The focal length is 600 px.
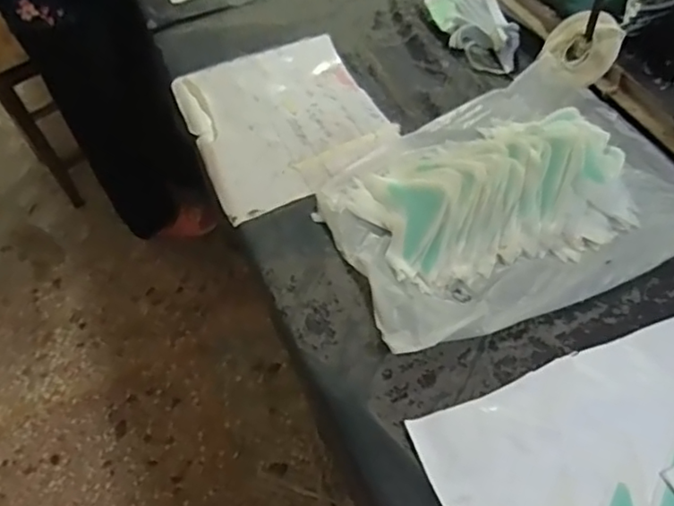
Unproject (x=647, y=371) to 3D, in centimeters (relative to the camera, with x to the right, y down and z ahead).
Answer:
(35.9, 13.7, 66.1)

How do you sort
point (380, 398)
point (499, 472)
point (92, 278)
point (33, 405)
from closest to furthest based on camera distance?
point (499, 472) → point (380, 398) → point (33, 405) → point (92, 278)

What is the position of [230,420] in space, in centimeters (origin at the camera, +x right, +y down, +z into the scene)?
(-27.4, 43.8, 154.0)

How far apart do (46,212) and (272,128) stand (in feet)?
4.428

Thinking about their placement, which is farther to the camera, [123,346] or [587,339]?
[123,346]

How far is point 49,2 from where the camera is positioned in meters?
1.326

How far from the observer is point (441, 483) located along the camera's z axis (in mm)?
598

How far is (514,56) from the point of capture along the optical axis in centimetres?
104.1

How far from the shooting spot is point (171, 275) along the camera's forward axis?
1841 mm

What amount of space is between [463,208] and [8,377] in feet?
4.818

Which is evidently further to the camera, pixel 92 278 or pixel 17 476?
pixel 92 278

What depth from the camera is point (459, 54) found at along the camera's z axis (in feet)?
3.490

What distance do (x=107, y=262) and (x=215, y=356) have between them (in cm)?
52.6

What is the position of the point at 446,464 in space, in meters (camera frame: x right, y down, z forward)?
(0.117, 0.225, 0.613)

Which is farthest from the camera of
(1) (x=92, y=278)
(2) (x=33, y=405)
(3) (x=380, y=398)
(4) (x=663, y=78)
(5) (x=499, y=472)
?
(1) (x=92, y=278)

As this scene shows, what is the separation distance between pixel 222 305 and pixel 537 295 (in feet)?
3.913

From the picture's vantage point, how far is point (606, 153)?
32.08 inches

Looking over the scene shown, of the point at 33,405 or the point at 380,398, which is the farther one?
the point at 33,405

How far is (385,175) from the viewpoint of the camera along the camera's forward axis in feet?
2.893

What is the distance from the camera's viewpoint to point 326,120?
3.338 feet

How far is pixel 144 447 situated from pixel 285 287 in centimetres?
93.4

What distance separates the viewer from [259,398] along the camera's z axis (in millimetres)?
1566

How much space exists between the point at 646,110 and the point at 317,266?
0.533 metres
